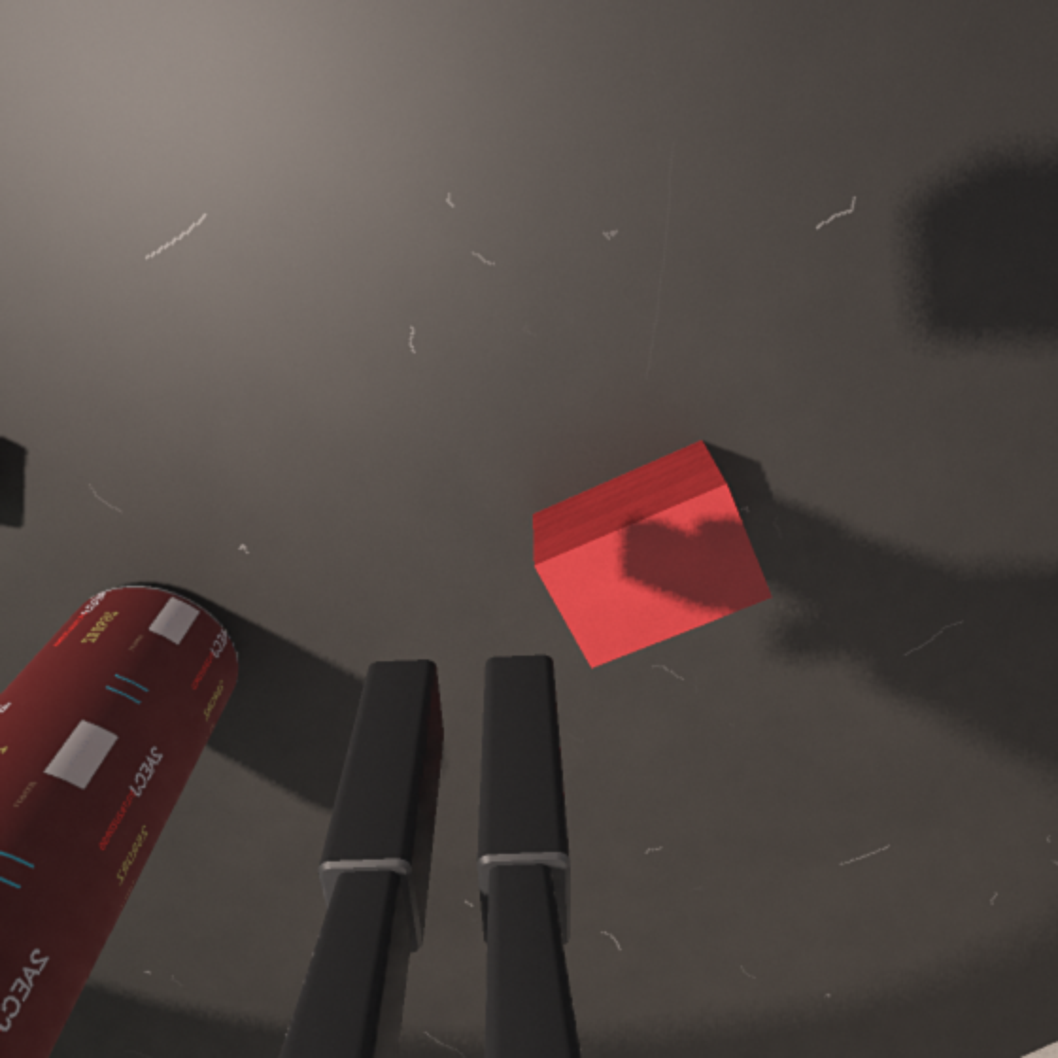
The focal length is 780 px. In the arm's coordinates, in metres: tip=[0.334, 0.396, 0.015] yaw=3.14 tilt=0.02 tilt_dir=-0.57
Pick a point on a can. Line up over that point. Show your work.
Can: pixel (93, 786)
Where the gripper would land: (490, 429)
Error right in the picture ≈ -0.091 m
Error up in the picture ≈ -0.054 m
Picture right, in the arm's axes = (cos(yaw), sin(yaw)) = (cos(3.14), sin(3.14)) = (-1.000, 0.002)
Picture up, in the arm's axes = (-sin(yaw), cos(yaw)) = (-0.002, -1.000)
Move = error right * picture right + error up * picture up = -0.091 * (-1.000, 0.002) + (-0.054) * (-0.002, -1.000) = (0.091, 0.054) m
New position = tip + move = (0.334, 0.396) + (0.091, 0.054) = (0.425, 0.450) m
Distance to move = sqrt(0.091^2 + 0.054^2) = 0.106 m
Already lined up (within 0.02 m)? 0.106 >= 0.02, so no
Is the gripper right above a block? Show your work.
Block: pixel (647, 556)
Where the gripper would land: (490, 429)
Error right in the picture ≈ 0.040 m
Error up in the picture ≈ -0.025 m
Picture right, in the arm's axes = (cos(yaw), sin(yaw)) = (cos(3.14), sin(3.14)) = (-1.000, 0.002)
Picture up, in the arm's axes = (-sin(yaw), cos(yaw)) = (-0.002, -1.000)
Move = error right * picture right + error up * picture up = 0.040 * (-1.000, 0.002) + (-0.025) * (-0.002, -1.000) = (-0.040, 0.025) m
New position = tip + move = (0.334, 0.396) + (-0.040, 0.025) = (0.294, 0.421) m
Distance to move = sqrt((-0.040)^2 + 0.025^2) = 0.047 m
Lined up (within 0.02 m)? 0.047 >= 0.02, so no
